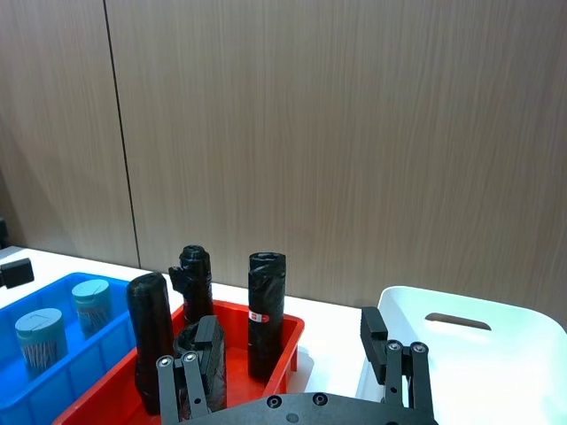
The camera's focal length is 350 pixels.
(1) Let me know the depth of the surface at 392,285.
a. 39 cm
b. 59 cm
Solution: b. 59 cm
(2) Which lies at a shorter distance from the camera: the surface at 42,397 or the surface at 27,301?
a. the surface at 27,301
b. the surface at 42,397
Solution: b. the surface at 42,397
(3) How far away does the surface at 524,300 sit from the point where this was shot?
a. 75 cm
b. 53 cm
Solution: b. 53 cm
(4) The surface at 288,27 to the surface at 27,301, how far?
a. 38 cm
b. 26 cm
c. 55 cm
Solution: c. 55 cm
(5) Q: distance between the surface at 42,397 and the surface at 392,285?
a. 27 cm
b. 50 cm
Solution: b. 50 cm
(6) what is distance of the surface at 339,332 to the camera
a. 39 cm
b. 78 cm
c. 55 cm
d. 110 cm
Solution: c. 55 cm
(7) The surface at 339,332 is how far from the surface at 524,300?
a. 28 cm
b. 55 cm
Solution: a. 28 cm
